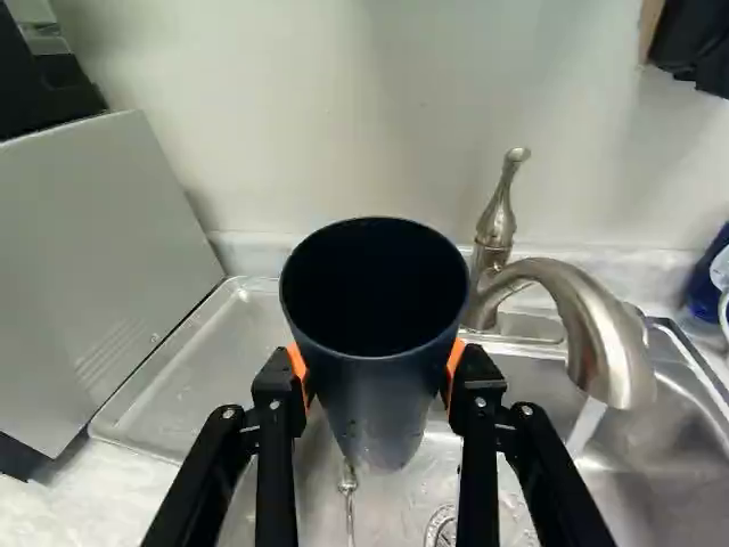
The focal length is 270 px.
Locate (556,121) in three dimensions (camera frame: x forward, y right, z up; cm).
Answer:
(34.7, 23.4, 21.1)

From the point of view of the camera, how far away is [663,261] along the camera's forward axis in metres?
0.410

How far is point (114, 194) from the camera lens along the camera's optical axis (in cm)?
33.9

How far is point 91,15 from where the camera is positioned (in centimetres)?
35.6

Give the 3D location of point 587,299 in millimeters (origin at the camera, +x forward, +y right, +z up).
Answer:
(196, 153, -10)

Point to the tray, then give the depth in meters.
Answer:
(188, 359), 0.439 meters

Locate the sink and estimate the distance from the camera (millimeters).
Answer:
(672, 478), 342 millimeters

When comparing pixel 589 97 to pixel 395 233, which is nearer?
pixel 395 233

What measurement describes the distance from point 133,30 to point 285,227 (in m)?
0.339

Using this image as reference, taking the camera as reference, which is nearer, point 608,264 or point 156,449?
point 156,449

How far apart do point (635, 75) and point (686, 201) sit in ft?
0.655

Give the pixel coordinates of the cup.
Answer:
(382, 410)

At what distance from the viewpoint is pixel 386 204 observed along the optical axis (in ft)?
1.508

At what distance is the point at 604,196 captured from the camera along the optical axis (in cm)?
39.1

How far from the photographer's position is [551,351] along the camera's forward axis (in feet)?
1.317

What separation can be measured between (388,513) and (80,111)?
2.313 feet

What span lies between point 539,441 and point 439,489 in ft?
1.484

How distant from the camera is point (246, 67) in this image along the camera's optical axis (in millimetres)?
372

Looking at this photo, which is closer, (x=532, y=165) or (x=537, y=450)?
(x=537, y=450)

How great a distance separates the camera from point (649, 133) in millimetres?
335
